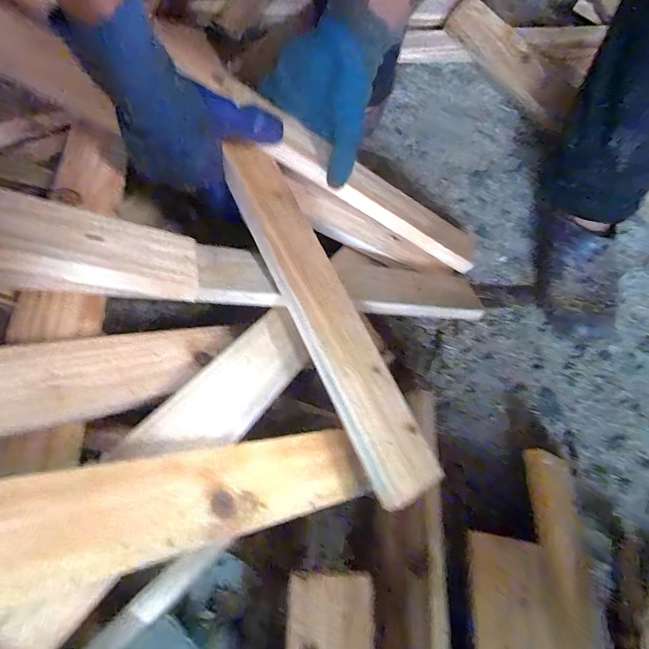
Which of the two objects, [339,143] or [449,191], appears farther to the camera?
[449,191]

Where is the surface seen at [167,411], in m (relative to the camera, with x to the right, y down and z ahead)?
(-0.102, 0.057, 0.257)

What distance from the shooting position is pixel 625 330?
1.549 ft

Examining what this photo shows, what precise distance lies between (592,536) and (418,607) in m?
0.20

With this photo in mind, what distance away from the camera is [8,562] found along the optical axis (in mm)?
163

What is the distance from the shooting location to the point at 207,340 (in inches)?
13.03

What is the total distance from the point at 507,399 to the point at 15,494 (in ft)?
1.42

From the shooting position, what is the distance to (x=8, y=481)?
175mm

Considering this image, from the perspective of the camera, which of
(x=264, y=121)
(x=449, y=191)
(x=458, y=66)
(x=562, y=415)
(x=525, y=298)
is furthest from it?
(x=458, y=66)

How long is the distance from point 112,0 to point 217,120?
0.10 metres

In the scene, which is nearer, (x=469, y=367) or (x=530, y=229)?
(x=469, y=367)

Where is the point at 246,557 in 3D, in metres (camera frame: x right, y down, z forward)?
(-0.073, 0.217, 0.364)

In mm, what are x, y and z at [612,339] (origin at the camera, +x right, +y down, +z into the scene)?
(340, 18, 460)

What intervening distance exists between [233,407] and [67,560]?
125 millimetres

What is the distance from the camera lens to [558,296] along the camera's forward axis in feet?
1.48

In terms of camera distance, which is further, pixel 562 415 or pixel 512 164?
pixel 512 164

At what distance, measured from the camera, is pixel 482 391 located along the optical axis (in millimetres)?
439

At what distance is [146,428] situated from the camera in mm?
246

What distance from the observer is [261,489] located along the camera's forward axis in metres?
0.25

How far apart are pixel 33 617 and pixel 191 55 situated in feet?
1.39

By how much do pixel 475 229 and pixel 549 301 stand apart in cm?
12.8

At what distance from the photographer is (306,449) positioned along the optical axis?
285 millimetres

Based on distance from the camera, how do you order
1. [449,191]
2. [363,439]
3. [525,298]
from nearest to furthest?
[363,439], [525,298], [449,191]
